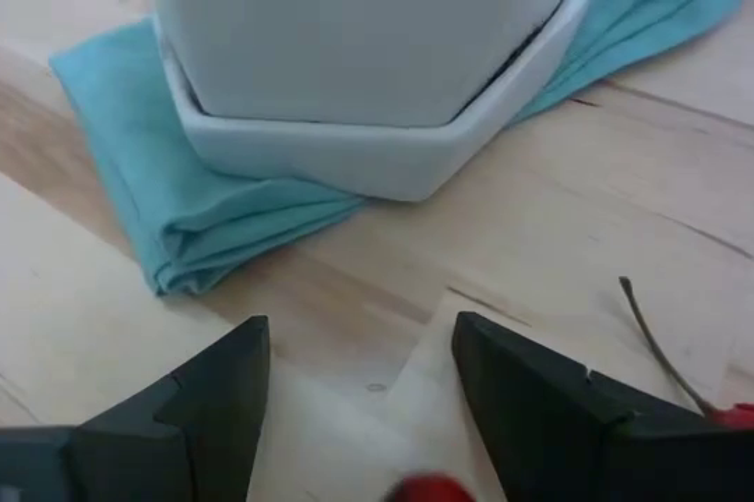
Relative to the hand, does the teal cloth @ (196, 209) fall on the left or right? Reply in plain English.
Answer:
From the hand's current position, the teal cloth @ (196, 209) is to the left.
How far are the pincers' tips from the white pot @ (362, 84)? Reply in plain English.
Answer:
The Euclidean distance from the gripper fingertips to the white pot @ (362, 84) is 5.7 cm.
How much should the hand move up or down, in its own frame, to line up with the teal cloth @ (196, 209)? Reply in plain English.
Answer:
The gripper's vertical error to the teal cloth @ (196, 209), expressed in its own frame, is 2.7 cm up.
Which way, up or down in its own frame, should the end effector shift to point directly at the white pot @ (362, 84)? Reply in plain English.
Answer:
For pointing at the white pot @ (362, 84), the required vertical shift in the tool frame is up.
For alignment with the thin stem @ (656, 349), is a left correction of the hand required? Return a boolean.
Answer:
False
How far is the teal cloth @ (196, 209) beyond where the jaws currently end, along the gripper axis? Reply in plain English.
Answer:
The remaining forward travel before the fingers are even with the teal cloth @ (196, 209) is 1.1 cm.
